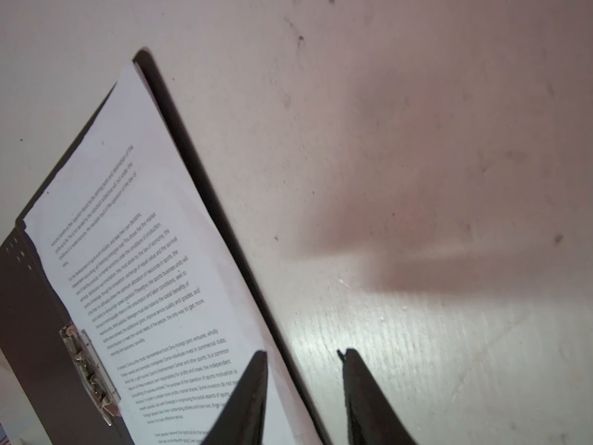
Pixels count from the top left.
**Let me know the depth of the spot at pixel 273,23.**
Around 0.103 m

**The metal clip near 90,377 is how far from the camera?**
Around 0.262 m

**Let me check the distance from the metal clip near 90,377 to the spot at pixel 288,412.**
Around 0.239 m

**Distance of the files near 144,270 from the lens?**
Around 0.182 m

**Answer this for the image: the spot at pixel 288,412 closer to the camera than the spot at pixel 17,306?**
Yep

